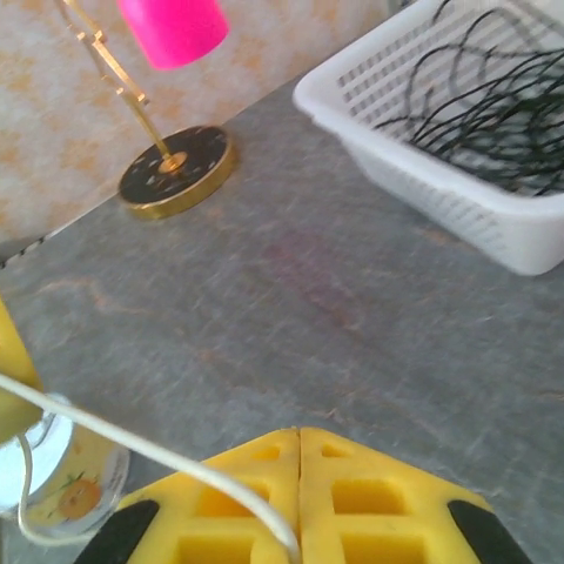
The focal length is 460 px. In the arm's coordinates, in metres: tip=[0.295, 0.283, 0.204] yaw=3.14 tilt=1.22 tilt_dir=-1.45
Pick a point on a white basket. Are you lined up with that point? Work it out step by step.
White basket: at (353, 93)
Where the gripper would land if lowered straight down: below the image
Offset right in the image: about 0.011 m
Offset up in the image: about 0.354 m
Image right, in the arm's axes = (cos(yaw), sin(yaw)) = (cos(3.14), sin(3.14)) = (-1.000, 0.002)
Image up, in the arm's axes = (-sin(yaw), cos(yaw)) = (-0.002, -1.000)
Move = offset right * image right + offset up * image up = 0.011 * (-1.000, 0.002) + 0.354 * (-0.002, -1.000) = (-0.012, -0.354) m
New position = tip + move = (0.295, 0.283) + (-0.012, -0.354) = (0.283, -0.071) m
Distance to move = sqrt((-0.012)^2 + (-0.354)^2) = 0.354 m
Lined up (within 0.02 m)? 0.354 >= 0.02, so no
